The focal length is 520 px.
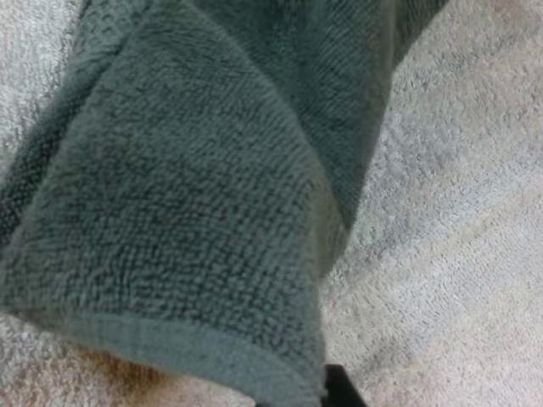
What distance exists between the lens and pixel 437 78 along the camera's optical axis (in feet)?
0.826

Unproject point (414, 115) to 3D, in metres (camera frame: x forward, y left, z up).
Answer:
(0.245, -0.063, 0.046)

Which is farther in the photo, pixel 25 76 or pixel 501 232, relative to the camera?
pixel 501 232

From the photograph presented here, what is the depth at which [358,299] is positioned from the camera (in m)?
0.229

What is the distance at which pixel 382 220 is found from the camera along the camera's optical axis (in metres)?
0.235

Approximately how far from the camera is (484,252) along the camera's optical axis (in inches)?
10.21

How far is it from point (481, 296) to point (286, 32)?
0.562 feet

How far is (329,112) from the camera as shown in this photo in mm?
147

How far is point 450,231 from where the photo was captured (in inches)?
9.87

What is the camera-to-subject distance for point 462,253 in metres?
0.254

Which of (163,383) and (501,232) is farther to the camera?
(501,232)

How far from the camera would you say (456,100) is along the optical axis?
256 millimetres

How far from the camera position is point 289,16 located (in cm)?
14.8

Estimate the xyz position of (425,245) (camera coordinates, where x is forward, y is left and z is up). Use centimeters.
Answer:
(24.4, -6.8, -1.5)

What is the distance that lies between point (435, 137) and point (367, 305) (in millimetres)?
87

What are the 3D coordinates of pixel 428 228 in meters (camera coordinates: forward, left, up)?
(0.245, -0.069, -0.008)

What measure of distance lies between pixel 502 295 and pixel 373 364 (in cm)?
8.2

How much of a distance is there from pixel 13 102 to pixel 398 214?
0.163 meters

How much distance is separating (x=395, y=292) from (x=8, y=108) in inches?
6.83

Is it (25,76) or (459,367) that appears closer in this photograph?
(25,76)
